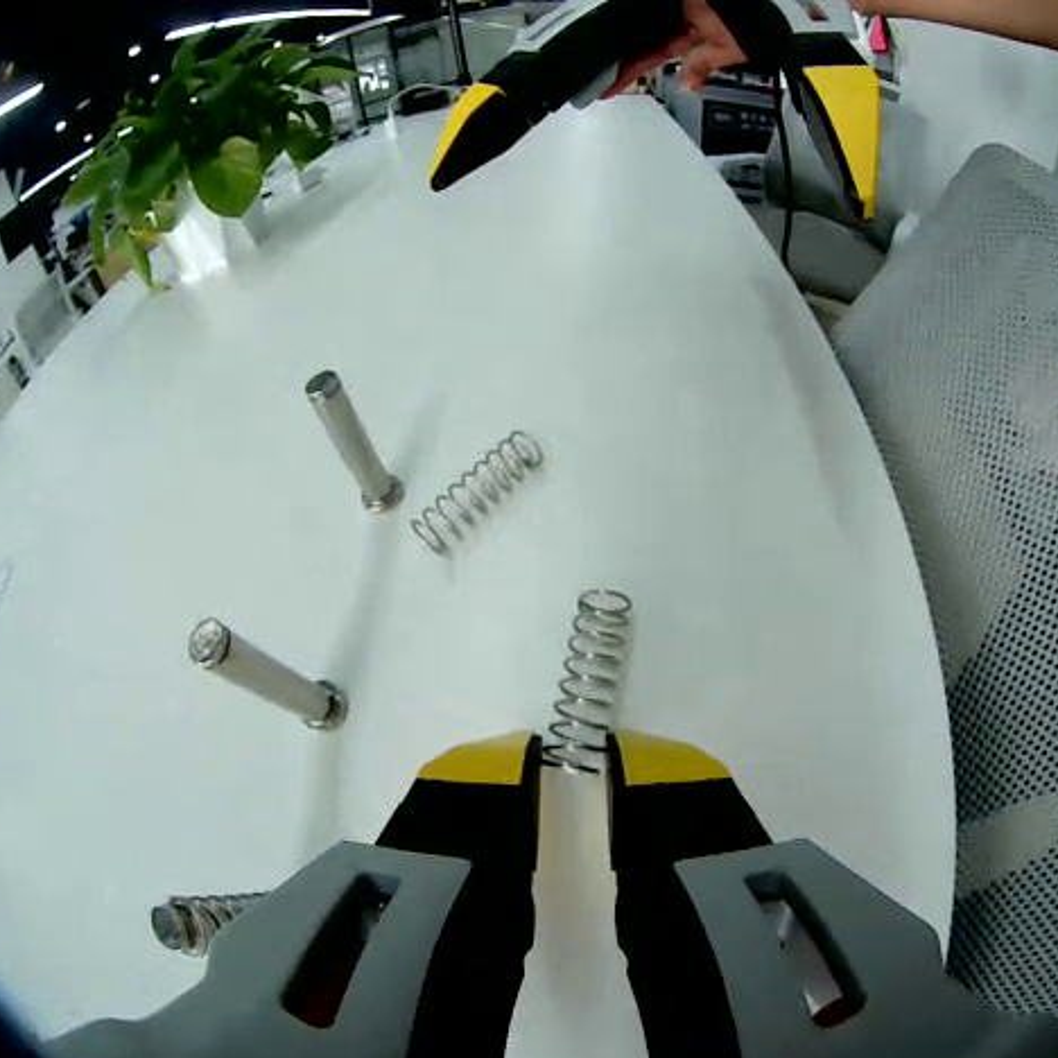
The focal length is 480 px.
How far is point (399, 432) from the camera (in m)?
0.194
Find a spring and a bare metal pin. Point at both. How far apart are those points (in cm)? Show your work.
Spring: pixel (489, 480), depth ≈ 17.5 cm
Bare metal pin: pixel (218, 649), depth ≈ 8.3 cm
Offset in the image plane ≈ 6.6 cm
Depth offset = 17.5 - 8.3 = 9.2 cm
Distance = √(offset in the image plane² + depth offset²) = √(6.6² + 9.2²) = 11.3 cm
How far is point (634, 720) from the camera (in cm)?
12.6
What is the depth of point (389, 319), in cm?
24.9
